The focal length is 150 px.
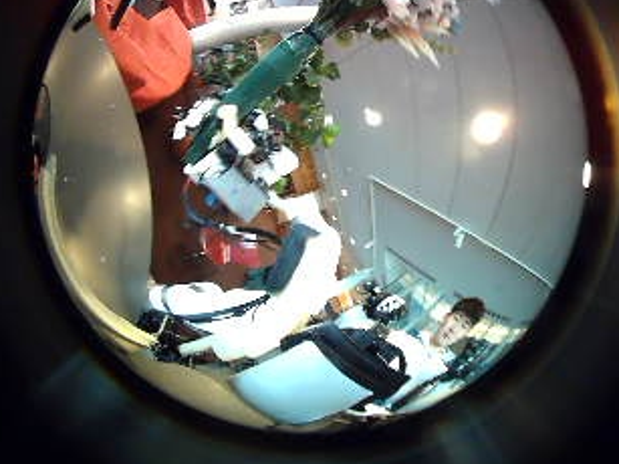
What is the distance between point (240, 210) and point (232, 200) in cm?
1.4

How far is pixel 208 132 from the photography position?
0.468ft

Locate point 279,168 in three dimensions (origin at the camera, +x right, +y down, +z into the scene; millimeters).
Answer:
(-88, -173, 404)

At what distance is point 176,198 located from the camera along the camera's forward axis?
142.7 centimetres

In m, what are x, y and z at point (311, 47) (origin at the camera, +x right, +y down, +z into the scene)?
(0.002, -0.181, 0.075)

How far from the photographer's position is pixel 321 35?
0.062m

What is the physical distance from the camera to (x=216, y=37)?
824mm

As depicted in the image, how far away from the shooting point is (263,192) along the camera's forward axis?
7.07 inches

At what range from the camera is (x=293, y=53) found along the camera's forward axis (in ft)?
0.256

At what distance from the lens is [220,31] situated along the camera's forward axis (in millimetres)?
738

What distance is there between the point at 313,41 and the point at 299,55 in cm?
2.4

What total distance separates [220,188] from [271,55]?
0.163m

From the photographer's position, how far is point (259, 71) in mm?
94

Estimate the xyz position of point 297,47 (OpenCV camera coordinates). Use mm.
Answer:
(-14, -175, 73)

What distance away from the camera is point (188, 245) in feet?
5.086
